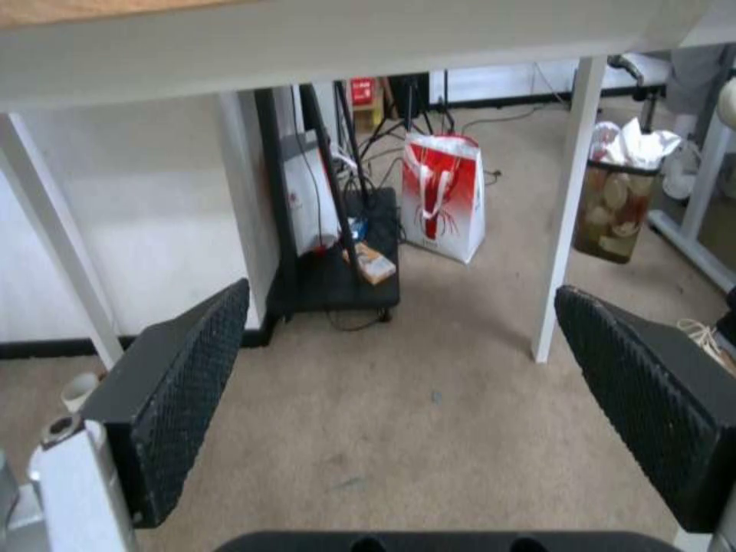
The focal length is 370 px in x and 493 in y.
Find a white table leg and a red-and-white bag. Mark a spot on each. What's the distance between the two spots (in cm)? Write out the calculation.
White table leg: at (65, 248), depth ≈ 93.8 cm
Red-and-white bag: at (443, 190), depth ≈ 130.8 cm
Gap in the image plane ≈ 104.5 cm
Depth gap = 130.8 − 93.8 = 37.0 cm
Straight-line distance = √(gap in the image plane² + depth gap²) = √(104.5² + 37.0²) = 110.9 cm
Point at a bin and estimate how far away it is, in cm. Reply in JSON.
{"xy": [617, 192], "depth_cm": 119.6}
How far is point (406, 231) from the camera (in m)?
1.45
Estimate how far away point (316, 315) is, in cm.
119.4
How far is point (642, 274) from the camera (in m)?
1.23
